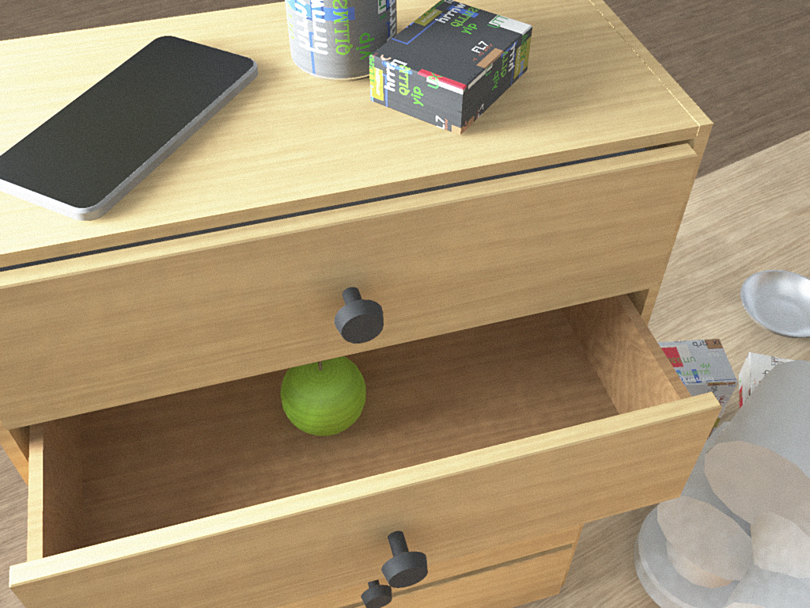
what depth is the box seen at (450,64) at
The image puts the box seen at (450,64) at a depth of 46.4 centimeters.
How far does the bowl seen at (778,302) sit from the phone seen at (123,127)?
Going straight from the phone seen at (123,127) to the bowl seen at (778,302) covers 102.5 centimeters.
For this image, determine the depth of the bowl seen at (778,302).
From the lens, the bowl seen at (778,302) is about 121.1 centimeters away.
Pick the nearer of the phone seen at (123,127) and point (307,431).
Between the phone seen at (123,127) and point (307,431), the one closer to the camera is the phone seen at (123,127).
How far back from the lens is point (773,600)?
Relative to the camera, point (773,600) sits at a depth of 70.2 centimeters.
